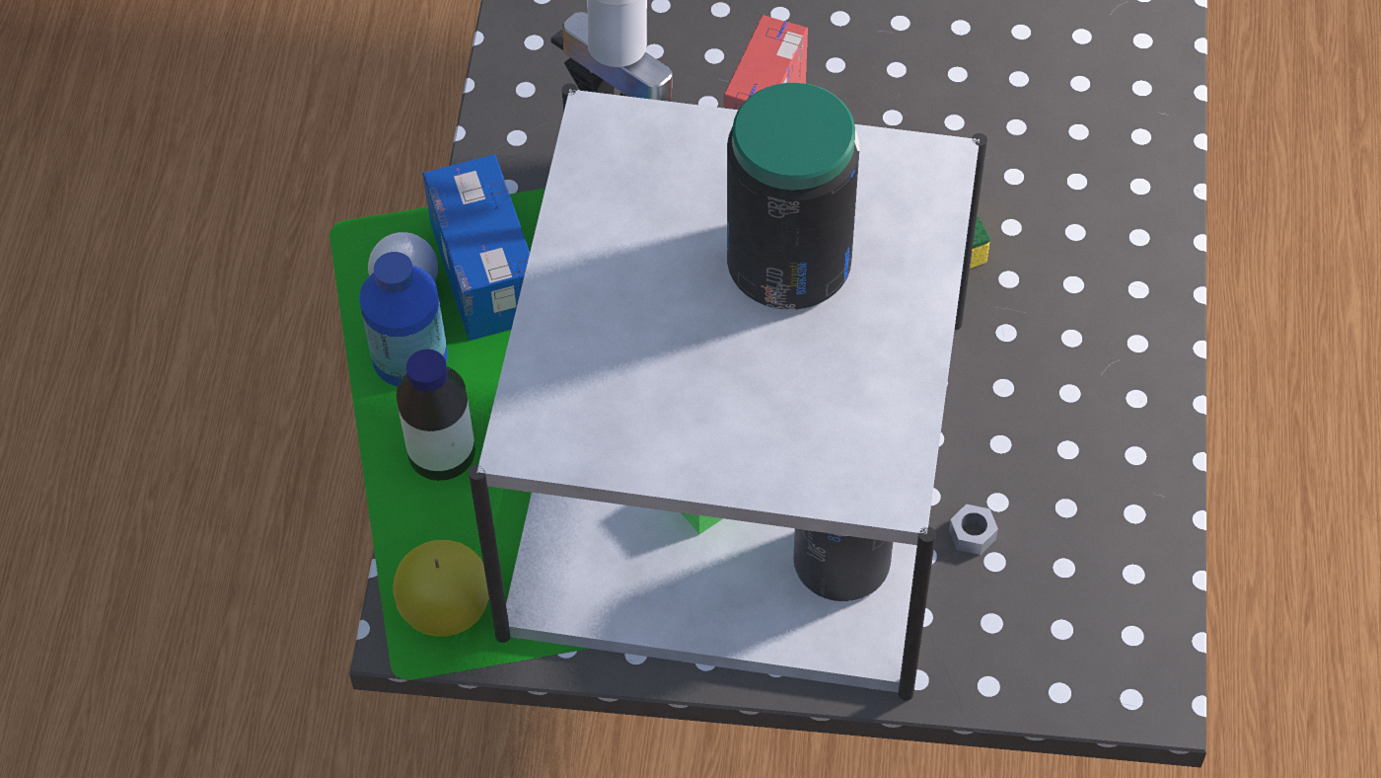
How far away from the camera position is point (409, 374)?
1.941m

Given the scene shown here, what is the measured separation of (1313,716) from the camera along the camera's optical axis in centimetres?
274.0

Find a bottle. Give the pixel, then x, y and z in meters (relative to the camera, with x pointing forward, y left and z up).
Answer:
[435, 417], at (1.961, 0.193, -0.021)

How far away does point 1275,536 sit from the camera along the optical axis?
2.856 meters

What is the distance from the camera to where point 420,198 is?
10.228ft

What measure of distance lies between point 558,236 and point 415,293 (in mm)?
190

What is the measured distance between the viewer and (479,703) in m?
2.760

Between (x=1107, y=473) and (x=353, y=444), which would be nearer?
(x=1107, y=473)

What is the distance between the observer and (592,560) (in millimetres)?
1977

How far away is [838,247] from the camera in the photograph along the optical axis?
1778mm

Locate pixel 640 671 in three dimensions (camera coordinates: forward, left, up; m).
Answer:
(1.946, 0.037, -0.212)

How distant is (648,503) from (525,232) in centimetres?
47.2

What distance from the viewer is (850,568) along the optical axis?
75.05 inches

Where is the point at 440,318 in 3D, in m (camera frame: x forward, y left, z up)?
(2.048, 0.197, 0.056)

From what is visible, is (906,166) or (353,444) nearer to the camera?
(906,166)

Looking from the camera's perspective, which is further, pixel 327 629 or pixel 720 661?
pixel 327 629

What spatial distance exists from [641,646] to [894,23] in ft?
2.144

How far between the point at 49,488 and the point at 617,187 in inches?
49.12

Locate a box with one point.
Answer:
(478, 242)
